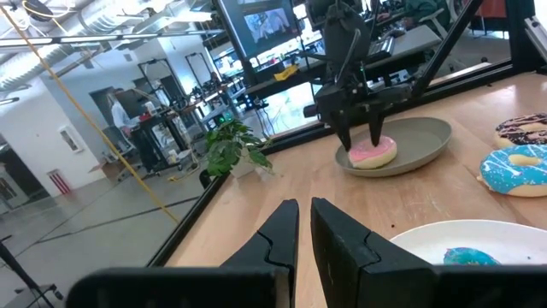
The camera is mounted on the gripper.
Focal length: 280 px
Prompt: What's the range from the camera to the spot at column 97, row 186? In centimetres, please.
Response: Approximately 457.1 cm

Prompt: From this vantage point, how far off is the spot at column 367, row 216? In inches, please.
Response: Approximately 15.0 in

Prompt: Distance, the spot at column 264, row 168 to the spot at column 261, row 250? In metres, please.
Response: Approximately 0.594 m

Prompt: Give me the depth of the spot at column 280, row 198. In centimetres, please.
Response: Approximately 52.2 cm

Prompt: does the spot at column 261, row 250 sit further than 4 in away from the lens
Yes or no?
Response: No

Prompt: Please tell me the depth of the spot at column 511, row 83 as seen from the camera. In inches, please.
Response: Approximately 21.3 in

